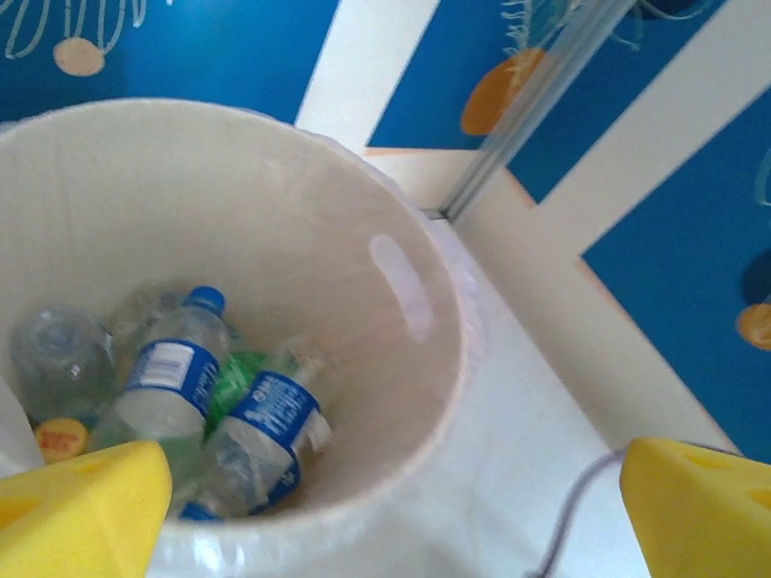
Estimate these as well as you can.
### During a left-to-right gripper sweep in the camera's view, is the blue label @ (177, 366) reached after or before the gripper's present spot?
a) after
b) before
b

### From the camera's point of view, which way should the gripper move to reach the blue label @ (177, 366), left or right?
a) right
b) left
b

